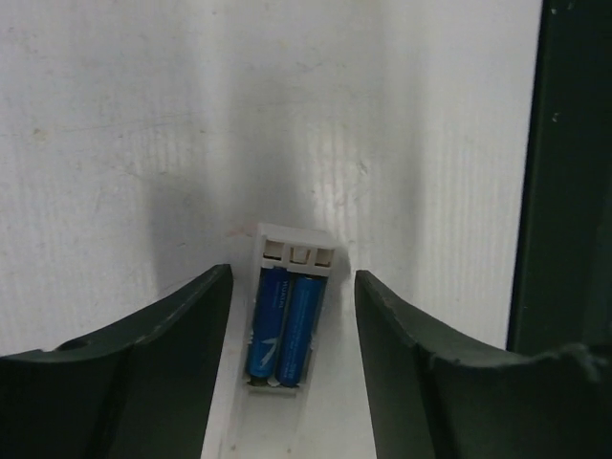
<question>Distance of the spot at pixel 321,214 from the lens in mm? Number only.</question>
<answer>154</answer>
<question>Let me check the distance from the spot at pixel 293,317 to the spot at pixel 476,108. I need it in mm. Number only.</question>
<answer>114</answer>
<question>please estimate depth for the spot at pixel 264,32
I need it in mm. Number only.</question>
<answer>136</answer>
